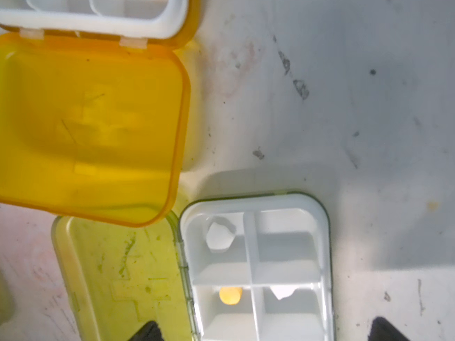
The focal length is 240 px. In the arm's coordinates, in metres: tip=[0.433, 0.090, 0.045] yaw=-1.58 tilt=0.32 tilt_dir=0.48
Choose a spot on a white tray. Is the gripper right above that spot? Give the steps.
White tray: pixel (278, 252)
Going straight down, the gripper lands at: (269, 284)
Gap right in the picture: about 0.005 m
Gap up in the picture: about 0.017 m
Picture right, in the arm's axes = (cos(yaw), sin(yaw)) = (cos(-1.58), sin(-1.58)) = (-0.009, -1.000)
Picture up, in the arm's axes = (-sin(yaw), cos(yaw)) = (1.000, -0.009)
Move = gap right * picture right + gap up * picture up = 0.005 * (-0.009, -1.000) + 0.017 * (1.000, -0.009) = (0.017, -0.005) m
Goal = tip + move = (0.433, 0.090) + (0.017, -0.005) = (0.450, 0.085) m
Length of the move = sqrt(0.017^2 + (-0.005)^2) = 0.018 m
Lined up (within 0.02 m)? 0.018 < 0.02, so yes
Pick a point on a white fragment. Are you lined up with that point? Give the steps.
White fragment: pixel (220, 236)
Going straight down, the gripper lands at: (269, 284)
Gap right in the picture: about -0.026 m
Gap up in the picture: about 0.024 m
Picture right, in the arm's axes = (cos(yaw), sin(yaw)) = (cos(-1.58), sin(-1.58)) = (-0.009, -1.000)
Picture up, in the arm's axes = (-sin(yaw), cos(yaw)) = (1.000, -0.009)
Move = gap right * picture right + gap up * picture up = -0.026 * (-0.009, -1.000) + 0.024 * (1.000, -0.009) = (0.024, 0.026) m
Goal = tip + move = (0.433, 0.090) + (0.024, 0.026) = (0.457, 0.116) m
Length of the move = sqrt(0.024^2 + 0.026^2) = 0.035 m
Lined up (within 0.02 m)? 0.035 >= 0.02, so no
